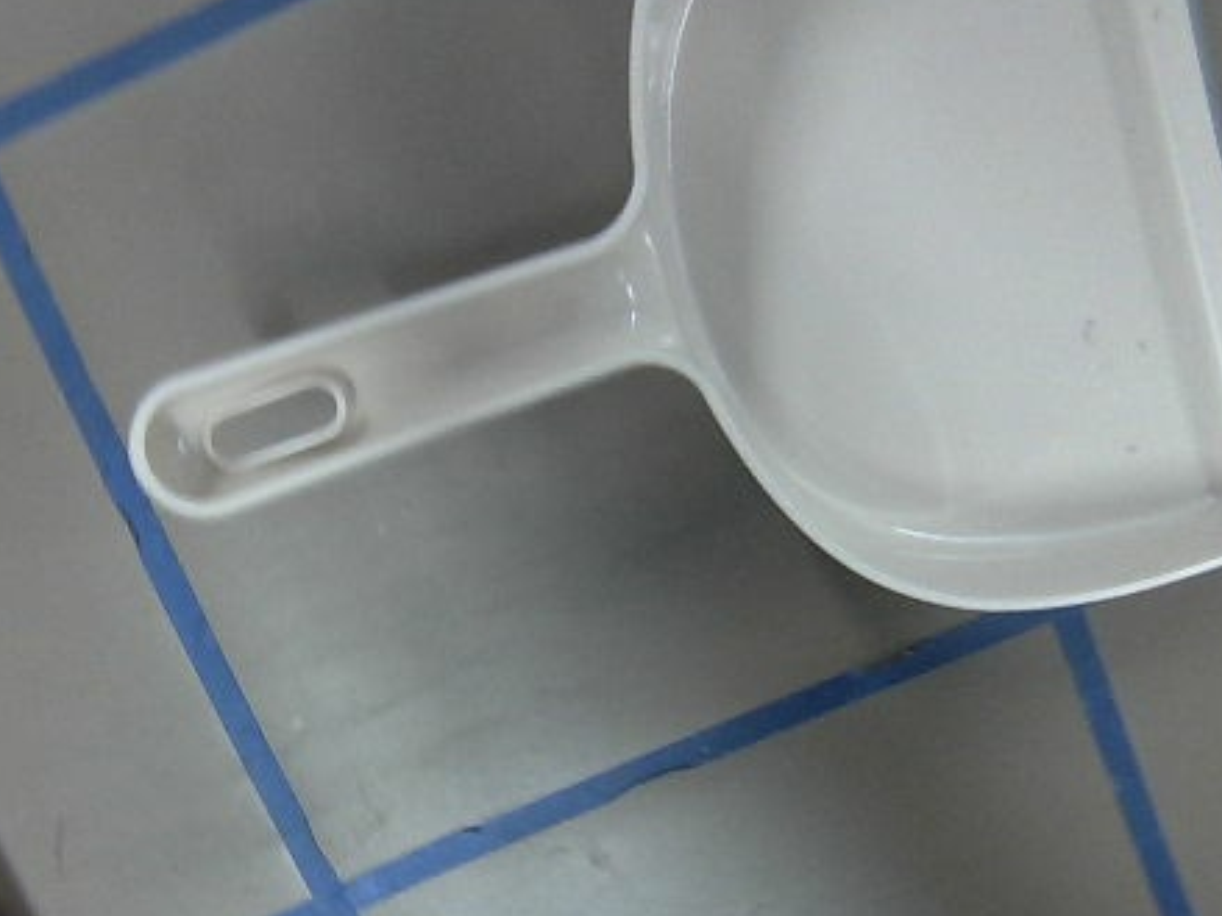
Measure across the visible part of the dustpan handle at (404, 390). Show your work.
Actual size ≈ 3.0 cm
Edges: (377, 311), (421, 437)
Apparent size = √((421 − 377)² + (437 − 311)²) = 133 px
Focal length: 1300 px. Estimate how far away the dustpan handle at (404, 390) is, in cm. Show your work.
Distance = focal length × actual size ÷ apparent size = 1300 × 3.0 ÷ 133 = 29.3 cm
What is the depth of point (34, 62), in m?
0.352
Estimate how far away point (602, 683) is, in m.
0.388
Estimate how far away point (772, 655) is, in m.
0.386
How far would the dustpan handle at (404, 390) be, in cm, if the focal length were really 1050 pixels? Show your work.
Distance = focal length × actual size ÷ apparent size = 1050 × 3.0 ÷ 133 = 23.7 cm
